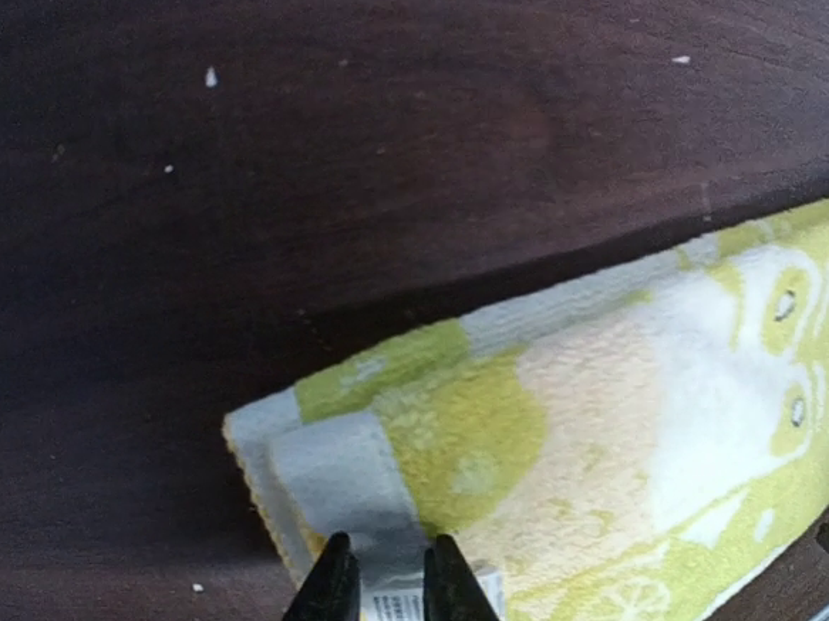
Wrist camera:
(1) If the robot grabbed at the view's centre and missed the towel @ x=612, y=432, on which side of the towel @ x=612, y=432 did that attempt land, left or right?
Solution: left
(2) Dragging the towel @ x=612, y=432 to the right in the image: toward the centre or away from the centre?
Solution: away from the centre
